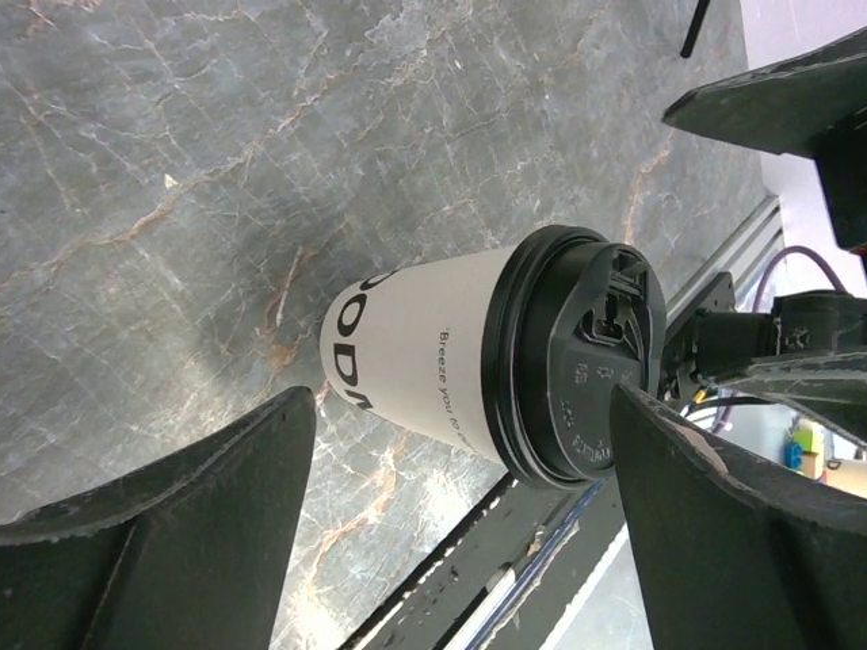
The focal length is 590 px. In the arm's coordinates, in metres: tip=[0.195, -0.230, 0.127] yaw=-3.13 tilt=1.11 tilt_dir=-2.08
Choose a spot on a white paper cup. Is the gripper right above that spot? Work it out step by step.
White paper cup: pixel (455, 355)
Going straight down, the gripper lands at: (251, 377)
Offset right in the image ≈ 0.022 m
Offset up in the image ≈ 0.010 m
Image right, in the arm's axes = (cos(yaw), sin(yaw)) = (cos(-3.13), sin(-3.13)) = (-1.000, -0.012)
Image up, in the arm's axes = (-sin(yaw), cos(yaw)) = (0.012, -1.000)
Move = offset right × image right + offset up × image up = 0.022 × (-1.000, -0.012) + 0.010 × (0.012, -1.000) = (-0.022, -0.010) m
New position = tip + move = (0.195, -0.230) + (-0.022, -0.010) = (0.173, -0.240) m
Length of the move = √((-0.022)² + (-0.010)²) = 0.024 m
Lined up (within 0.02 m)? 0.024 ≥ 0.02, so no
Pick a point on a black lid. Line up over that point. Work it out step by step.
Black lid: pixel (575, 324)
Going straight down, the gripper lands at: (251, 377)
Offset right in the image ≈ 0.044 m
Offset up in the image ≈ 0.019 m
Image right, in the arm's axes = (cos(yaw), sin(yaw)) = (cos(-3.13), sin(-3.13)) = (-1.000, -0.012)
Image up, in the arm's axes = (-sin(yaw), cos(yaw)) = (0.012, -1.000)
Move = offset right × image right + offset up × image up = 0.044 × (-1.000, -0.012) + 0.019 × (0.012, -1.000) = (-0.044, -0.020) m
New position = tip + move = (0.195, -0.230) + (-0.044, -0.020) = (0.151, -0.250) m
Length of the move = √((-0.044)² + (-0.020)²) = 0.048 m
Lined up already (within 0.02 m)? 0.048 ≥ 0.02, so no
